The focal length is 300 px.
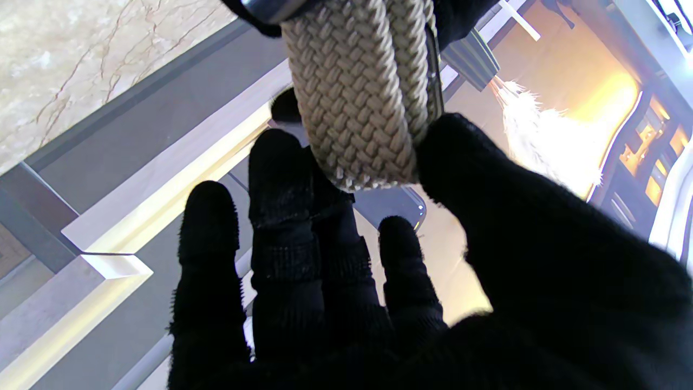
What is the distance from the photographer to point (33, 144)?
0.31 meters

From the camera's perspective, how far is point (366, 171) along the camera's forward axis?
100 millimetres

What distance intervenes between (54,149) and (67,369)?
0.23 m

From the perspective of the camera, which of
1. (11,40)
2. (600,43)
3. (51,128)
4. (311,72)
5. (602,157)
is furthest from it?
(600,43)

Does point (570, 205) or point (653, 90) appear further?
point (653, 90)

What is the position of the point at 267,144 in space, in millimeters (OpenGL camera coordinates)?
(-26, 17, -98)

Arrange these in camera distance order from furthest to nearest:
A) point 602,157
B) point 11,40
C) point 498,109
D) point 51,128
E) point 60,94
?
point 602,157
point 498,109
point 51,128
point 60,94
point 11,40

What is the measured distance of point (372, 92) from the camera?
9.2 centimetres

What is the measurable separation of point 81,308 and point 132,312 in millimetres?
47

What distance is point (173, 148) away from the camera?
359mm

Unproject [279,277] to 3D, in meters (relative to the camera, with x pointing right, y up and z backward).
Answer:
(-0.021, -0.026, -0.094)

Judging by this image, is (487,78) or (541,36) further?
(541,36)

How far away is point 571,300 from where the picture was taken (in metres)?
0.05

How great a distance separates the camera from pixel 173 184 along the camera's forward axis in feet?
1.15

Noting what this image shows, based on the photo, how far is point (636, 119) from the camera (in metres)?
0.67

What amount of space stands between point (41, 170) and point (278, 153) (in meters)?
0.39

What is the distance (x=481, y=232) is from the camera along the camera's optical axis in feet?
0.23

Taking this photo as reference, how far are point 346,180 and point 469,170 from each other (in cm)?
4.2

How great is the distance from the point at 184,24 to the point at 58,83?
0.466 feet

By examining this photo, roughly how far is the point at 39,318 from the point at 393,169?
396mm

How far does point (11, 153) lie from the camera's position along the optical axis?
0.959 ft

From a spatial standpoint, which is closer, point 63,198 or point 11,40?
point 11,40

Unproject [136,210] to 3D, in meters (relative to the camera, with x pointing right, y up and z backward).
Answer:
(-0.239, -0.018, -0.335)
